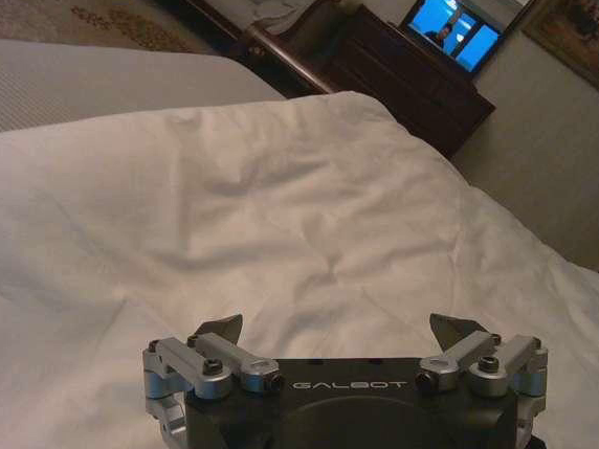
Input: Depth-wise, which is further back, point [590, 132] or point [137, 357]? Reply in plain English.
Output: Given point [590, 132] and point [137, 357], the farther one from the lens is point [590, 132].
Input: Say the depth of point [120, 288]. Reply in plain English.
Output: Along the camera's viewing axis, point [120, 288] is 0.30 meters out.
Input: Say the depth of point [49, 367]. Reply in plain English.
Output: In camera coordinates, point [49, 367] has a depth of 0.24 meters.
